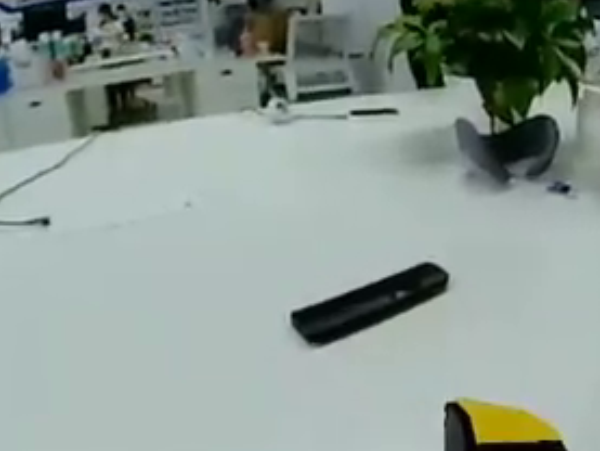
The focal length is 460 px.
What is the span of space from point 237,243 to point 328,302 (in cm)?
15.7

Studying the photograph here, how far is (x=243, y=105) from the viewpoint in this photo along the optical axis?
2.65 metres

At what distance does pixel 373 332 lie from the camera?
1.158 feet

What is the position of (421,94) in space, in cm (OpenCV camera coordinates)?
(34.9, -34.9, 121.4)

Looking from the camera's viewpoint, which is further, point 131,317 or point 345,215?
point 345,215

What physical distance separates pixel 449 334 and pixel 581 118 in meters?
0.44

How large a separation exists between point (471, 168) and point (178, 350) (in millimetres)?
523

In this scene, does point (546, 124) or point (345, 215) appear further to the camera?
point (546, 124)

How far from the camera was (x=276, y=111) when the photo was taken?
1026mm

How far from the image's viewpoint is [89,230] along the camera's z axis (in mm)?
530

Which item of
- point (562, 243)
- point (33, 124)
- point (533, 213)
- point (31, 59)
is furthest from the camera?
point (31, 59)

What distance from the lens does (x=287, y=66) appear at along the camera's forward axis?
2.67 m

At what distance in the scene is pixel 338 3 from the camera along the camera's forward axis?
10.456 feet

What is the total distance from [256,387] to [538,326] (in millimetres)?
232

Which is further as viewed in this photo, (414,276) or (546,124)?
(546,124)

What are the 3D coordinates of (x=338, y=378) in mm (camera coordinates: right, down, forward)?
(31, 106, 310)

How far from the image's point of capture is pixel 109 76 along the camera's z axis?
2408mm

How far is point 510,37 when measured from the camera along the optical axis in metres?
0.58

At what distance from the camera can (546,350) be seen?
31.3 cm

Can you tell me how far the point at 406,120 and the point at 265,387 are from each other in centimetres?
77.5

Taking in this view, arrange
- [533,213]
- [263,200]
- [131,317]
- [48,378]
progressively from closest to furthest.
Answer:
[48,378] → [131,317] → [533,213] → [263,200]

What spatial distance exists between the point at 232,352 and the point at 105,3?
4.94m

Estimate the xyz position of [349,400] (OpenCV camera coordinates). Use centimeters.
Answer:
(3.7, 11.6, 29.2)
